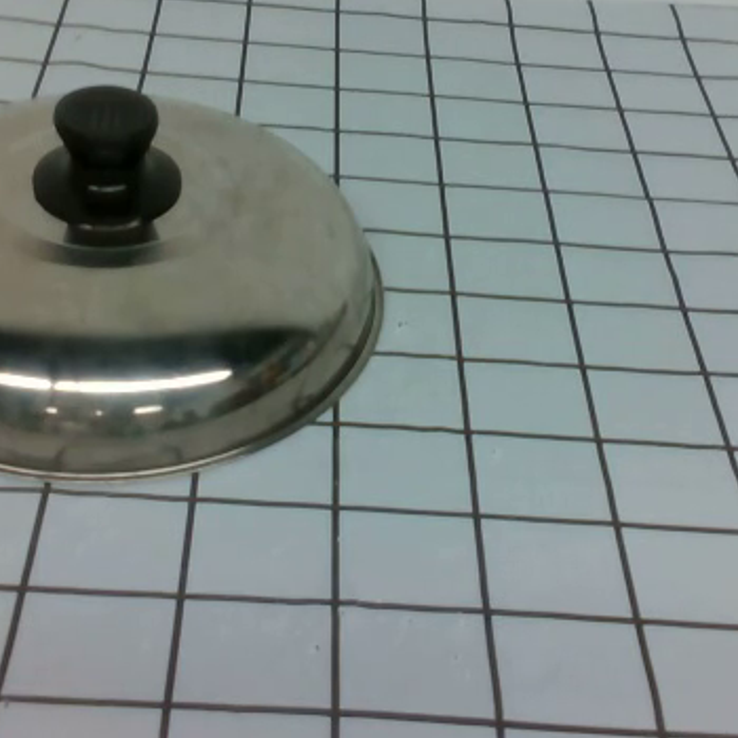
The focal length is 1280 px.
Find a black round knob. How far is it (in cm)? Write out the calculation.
Location: (108, 182)
Endpoints: (88, 239), (136, 92)
Size in pixels = √((136 - 88)² + (239 - 92)²) = 155 px
Actual size ≈ 5.6 cm
Depth = focal length × actual size / size in pixels = 1280 × 5.6 / 155 = 46.2 cm
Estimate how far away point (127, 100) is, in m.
0.46
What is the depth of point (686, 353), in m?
0.53
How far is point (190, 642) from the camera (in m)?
0.40
